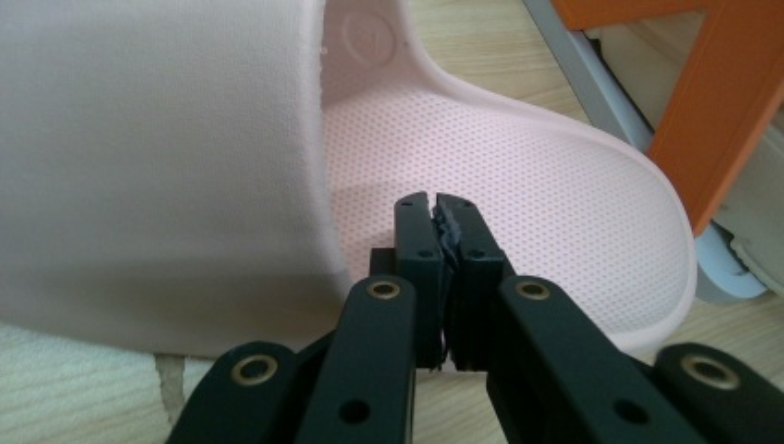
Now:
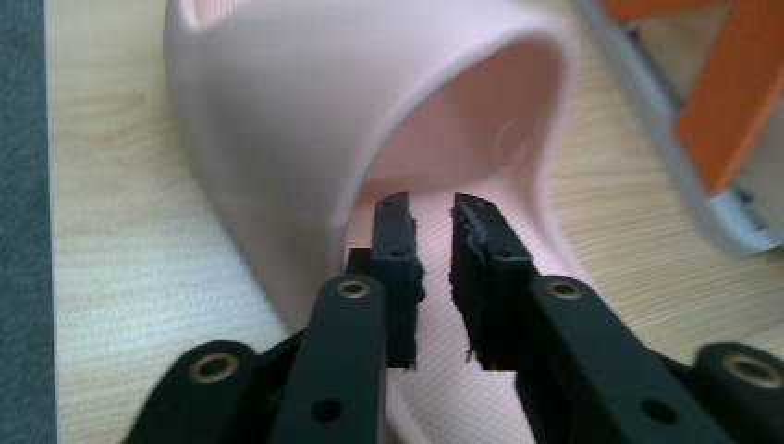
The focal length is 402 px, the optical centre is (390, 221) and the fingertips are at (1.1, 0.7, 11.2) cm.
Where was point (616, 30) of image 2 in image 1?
[575, 38]
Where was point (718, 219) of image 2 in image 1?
[699, 260]
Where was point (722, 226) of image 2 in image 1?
[702, 268]
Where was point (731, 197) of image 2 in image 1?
[710, 236]
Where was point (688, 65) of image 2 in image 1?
[660, 82]
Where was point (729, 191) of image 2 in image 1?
[708, 230]
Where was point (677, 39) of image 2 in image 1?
[646, 52]
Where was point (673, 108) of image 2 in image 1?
[646, 131]
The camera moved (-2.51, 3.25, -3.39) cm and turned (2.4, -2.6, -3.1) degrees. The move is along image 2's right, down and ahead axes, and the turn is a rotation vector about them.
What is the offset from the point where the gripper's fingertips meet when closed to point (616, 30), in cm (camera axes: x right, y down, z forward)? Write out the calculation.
Match in image 1: (575, 38)
Lens distortion: small
With the camera's turn undone = (575, 38) rotated by (-2.4, 2.6, 3.1) degrees = (603, 65)
Parallax in y = 65 - 30 = 35 px
Pixels from centre = 65 - 221 = -156 px
Depth = (focal length * move down - pixels from centre * move ahead) / parallax = (402 * 3.25 - (-156) * (-3.39)) / 35 = (1306.5 - 528.84) / 35 = 777.66 / 35 = 22.2 cm
Right of the camera ~ 12.6 cm
Down from the camera ~ -10.7 cm
From the fingertips = (right, down, depth) - fingertips = (12.6, -10.7, 22.2) - (1.1, 0.7, 11.2) = (11.5, -11.4, 11.0) cm
Is that point where the fingertips would close? no
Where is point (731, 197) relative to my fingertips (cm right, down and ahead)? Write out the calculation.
Match in image 1: (710, 236)
Lens distortion: small
With the camera's turn undone = (710, 236) rotated by (-2.4, 2.6, 3.1) degrees = (740, 272)
Parallax in y = 272 - 197 = 75 px
Pixels from centre = 272 - 221 = 51 px
Depth = (focal length * move down - pixels from centre * move ahead) / parallax = (402 * 3.25 - 51 * (-3.39)) / 75 = (1306.5 - (-172.89)) / 75 = 1479.39 / 75 = 19.7 cm
Right of the camera ~ 16.9 cm
Down from the camera ~ -1.2 cm
From the fingertips = (right, down, depth) - fingertips = (16.9, -1.2, 19.7) - (1.1, 0.7, 11.2) = (15.8, -1.9, 8.5) cm
Is that point where the fingertips would close? no
